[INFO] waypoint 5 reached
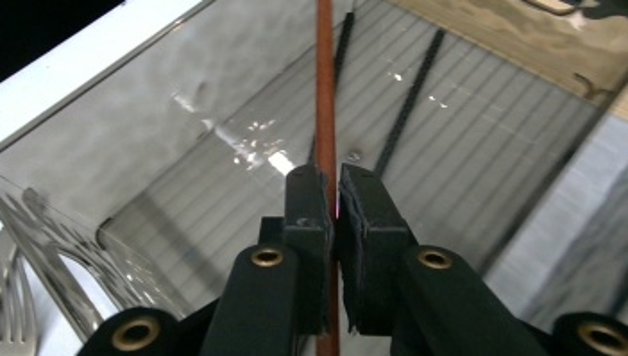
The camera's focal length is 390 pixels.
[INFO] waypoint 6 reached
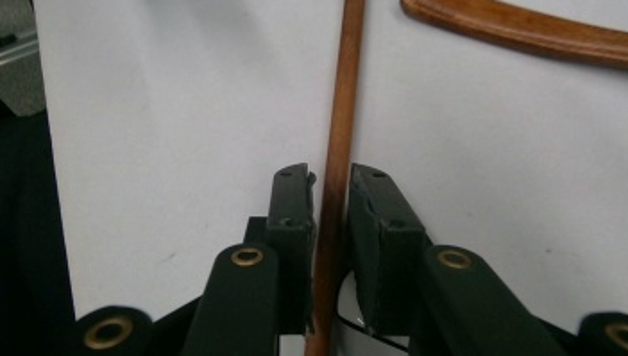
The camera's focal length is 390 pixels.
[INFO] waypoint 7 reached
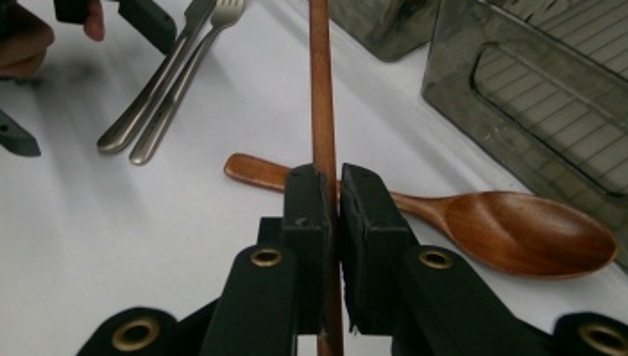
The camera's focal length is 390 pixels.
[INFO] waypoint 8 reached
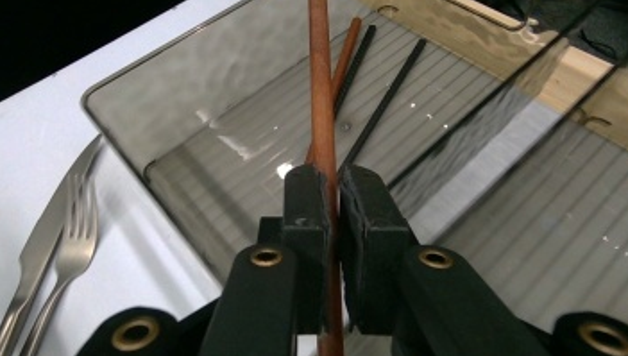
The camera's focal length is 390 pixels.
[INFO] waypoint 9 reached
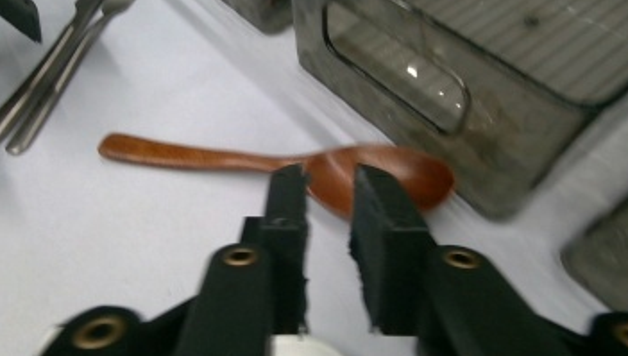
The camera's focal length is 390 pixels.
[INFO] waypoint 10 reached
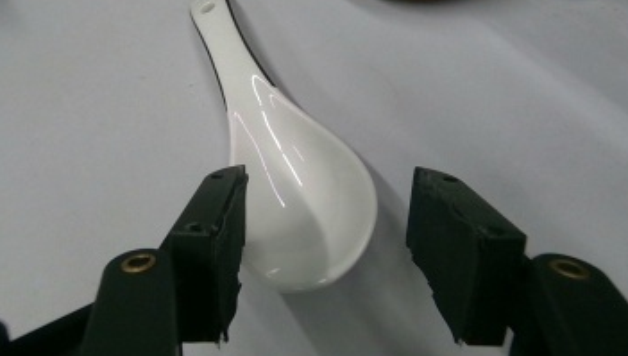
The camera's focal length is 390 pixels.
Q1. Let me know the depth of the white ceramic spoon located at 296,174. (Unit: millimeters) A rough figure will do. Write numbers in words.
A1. one hundred millimetres

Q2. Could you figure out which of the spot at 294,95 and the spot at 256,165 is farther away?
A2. the spot at 294,95

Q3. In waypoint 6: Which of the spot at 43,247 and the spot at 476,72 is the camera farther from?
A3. the spot at 43,247

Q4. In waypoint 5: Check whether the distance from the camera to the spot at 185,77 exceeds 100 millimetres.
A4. yes

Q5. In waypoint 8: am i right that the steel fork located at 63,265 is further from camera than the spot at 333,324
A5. yes

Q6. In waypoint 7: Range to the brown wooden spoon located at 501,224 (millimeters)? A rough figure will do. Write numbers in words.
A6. one hundred eighty-seven millimetres

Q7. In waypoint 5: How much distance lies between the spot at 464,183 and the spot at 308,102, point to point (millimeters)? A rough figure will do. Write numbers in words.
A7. ninety-seven millimetres

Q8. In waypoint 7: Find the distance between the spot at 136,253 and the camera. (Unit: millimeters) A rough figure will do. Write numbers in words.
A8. one hundred ninety-eight millimetres

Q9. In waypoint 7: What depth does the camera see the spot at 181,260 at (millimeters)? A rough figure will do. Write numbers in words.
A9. one hundred ninety-four millimetres

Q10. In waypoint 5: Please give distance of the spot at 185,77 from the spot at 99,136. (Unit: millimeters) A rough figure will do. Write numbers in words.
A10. forty-nine millimetres

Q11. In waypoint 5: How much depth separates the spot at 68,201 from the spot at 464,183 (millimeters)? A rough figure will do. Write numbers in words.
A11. twenty-eight millimetres

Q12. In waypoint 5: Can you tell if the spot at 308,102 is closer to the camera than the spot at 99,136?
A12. no

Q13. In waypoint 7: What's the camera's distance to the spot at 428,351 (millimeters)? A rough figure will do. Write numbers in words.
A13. sixty-two millimetres

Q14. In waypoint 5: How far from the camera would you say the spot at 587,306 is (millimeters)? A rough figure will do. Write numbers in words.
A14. one hundred seventy-five millimetres

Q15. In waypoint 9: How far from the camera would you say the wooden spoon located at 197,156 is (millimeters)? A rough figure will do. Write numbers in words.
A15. one hundred ninety-seven millimetres

